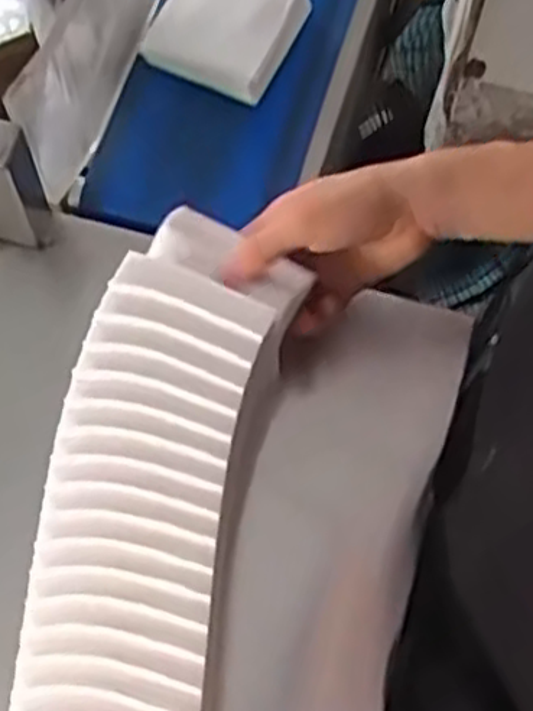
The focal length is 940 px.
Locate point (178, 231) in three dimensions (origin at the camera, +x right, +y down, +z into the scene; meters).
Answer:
(-0.053, -0.073, 0.559)

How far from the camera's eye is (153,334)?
519 millimetres

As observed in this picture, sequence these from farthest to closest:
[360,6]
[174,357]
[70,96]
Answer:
[360,6]
[70,96]
[174,357]

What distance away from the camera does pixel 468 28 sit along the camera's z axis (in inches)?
24.33

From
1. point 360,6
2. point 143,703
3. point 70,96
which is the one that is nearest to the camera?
point 143,703

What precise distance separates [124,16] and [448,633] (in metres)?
0.463

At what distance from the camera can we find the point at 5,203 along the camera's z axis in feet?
1.924

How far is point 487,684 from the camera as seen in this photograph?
0.508 m

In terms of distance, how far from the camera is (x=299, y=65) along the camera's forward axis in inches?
27.10

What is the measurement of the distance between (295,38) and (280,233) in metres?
0.223

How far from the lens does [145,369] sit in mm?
510

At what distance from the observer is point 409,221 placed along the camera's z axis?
0.532 metres

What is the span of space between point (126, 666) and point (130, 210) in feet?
1.050

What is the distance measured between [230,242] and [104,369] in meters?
0.115

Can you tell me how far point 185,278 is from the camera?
540 millimetres

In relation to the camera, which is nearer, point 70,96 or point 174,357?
point 174,357

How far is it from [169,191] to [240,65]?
9.9 cm

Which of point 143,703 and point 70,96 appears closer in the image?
point 143,703

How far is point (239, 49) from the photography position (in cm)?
65.9

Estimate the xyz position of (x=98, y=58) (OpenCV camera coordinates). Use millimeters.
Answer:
(-114, -199, 637)

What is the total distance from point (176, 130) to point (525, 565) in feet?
1.372

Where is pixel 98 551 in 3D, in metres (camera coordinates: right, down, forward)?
(-0.086, 0.100, 0.471)

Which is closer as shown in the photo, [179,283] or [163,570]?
[163,570]
